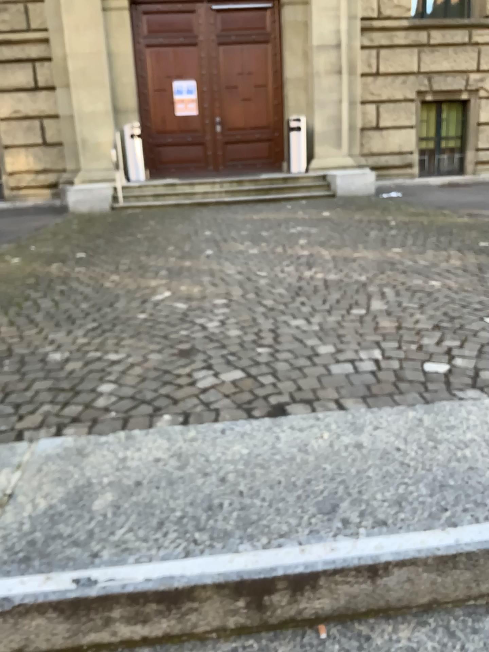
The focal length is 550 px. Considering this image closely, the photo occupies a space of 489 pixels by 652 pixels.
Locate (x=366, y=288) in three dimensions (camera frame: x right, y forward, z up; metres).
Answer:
(0.77, 3.44, 0.19)

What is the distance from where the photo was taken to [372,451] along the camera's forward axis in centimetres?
160

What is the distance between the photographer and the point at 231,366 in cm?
229

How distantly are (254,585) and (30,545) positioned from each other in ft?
1.75

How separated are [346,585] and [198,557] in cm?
33

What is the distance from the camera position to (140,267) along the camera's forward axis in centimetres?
439

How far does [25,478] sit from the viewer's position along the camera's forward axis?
156cm

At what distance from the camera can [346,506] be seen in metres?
1.35

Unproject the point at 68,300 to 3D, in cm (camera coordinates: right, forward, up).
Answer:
(-114, 358, 12)

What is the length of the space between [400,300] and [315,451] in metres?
1.71

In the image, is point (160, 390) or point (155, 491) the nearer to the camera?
point (155, 491)

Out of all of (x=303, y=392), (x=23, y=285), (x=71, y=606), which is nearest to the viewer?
(x=71, y=606)

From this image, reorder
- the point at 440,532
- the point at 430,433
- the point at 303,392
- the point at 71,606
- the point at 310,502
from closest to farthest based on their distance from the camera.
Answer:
the point at 71,606, the point at 440,532, the point at 310,502, the point at 430,433, the point at 303,392

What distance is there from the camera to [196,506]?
1.38 meters

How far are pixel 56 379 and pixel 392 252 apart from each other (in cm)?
303

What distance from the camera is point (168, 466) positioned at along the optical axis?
158 centimetres

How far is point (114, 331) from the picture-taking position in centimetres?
287

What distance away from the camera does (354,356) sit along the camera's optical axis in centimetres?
233

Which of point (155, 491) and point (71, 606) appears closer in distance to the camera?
point (71, 606)

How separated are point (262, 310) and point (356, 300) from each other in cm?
56

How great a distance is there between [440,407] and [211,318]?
146 centimetres

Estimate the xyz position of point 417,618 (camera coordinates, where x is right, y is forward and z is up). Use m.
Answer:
(0.38, 1.20, -0.65)
